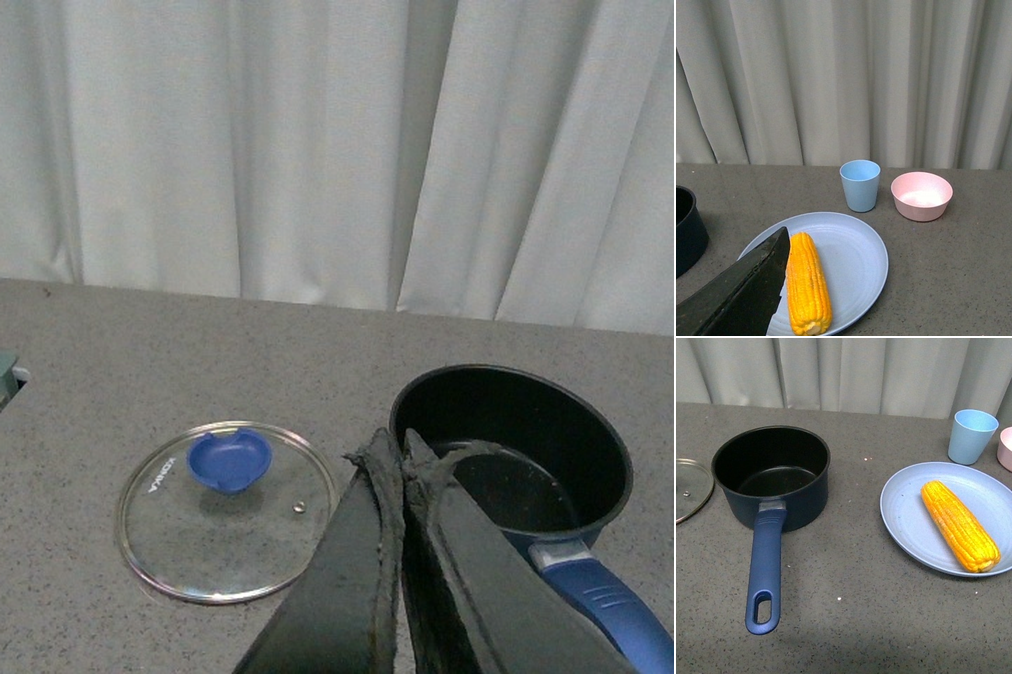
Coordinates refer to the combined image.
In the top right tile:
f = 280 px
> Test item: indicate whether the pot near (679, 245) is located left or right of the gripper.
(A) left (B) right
A
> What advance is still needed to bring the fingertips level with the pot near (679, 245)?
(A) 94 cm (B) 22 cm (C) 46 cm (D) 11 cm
B
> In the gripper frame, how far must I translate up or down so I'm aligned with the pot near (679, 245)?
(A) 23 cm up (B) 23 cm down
B
